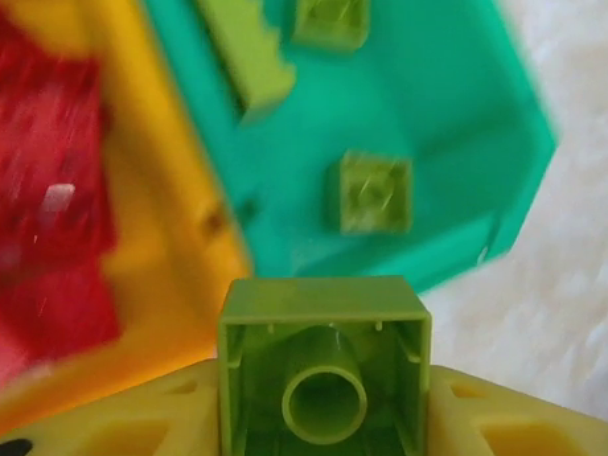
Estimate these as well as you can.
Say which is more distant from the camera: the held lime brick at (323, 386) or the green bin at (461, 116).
The green bin.
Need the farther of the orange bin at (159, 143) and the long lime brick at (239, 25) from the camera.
The long lime brick.
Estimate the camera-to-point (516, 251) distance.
Approximately 26.6 centimeters.
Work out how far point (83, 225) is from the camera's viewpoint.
Approximately 16.4 centimeters.
